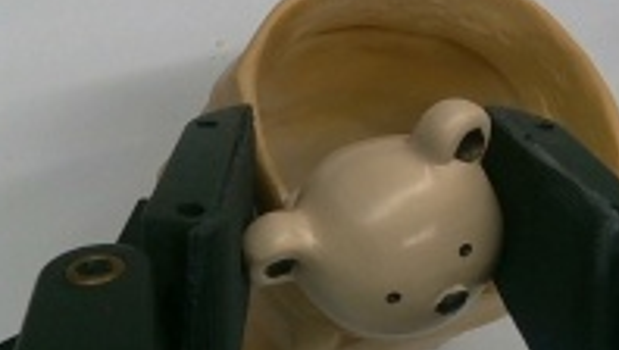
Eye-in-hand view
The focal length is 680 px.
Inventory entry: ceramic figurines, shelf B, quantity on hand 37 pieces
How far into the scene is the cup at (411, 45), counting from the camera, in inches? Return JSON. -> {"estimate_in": 5.7}
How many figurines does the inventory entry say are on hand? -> The entry lists 37 pieces on hand.
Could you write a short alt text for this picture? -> A dark gripper's two jaws sit on either side of a shiny beige bear head at a tan, round-rimmed container.
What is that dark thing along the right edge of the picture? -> A gripper jaw
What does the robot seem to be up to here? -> It seems to be grasping or positioning a small bear figure at a tan container.
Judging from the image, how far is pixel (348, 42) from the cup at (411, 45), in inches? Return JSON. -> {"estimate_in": 0.6}
